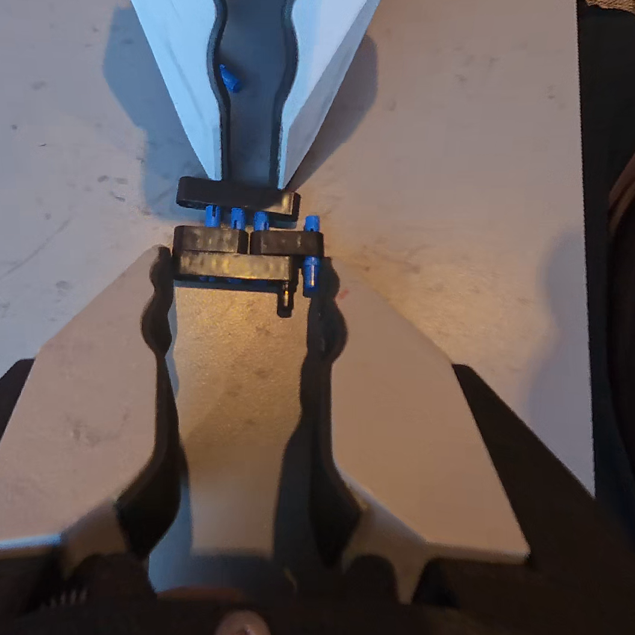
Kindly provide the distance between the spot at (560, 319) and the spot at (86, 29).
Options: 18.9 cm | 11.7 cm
18.9 cm
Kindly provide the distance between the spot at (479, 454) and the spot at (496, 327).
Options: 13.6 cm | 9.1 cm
9.1 cm
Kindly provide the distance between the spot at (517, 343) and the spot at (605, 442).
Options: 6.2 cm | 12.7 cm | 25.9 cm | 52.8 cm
12.7 cm
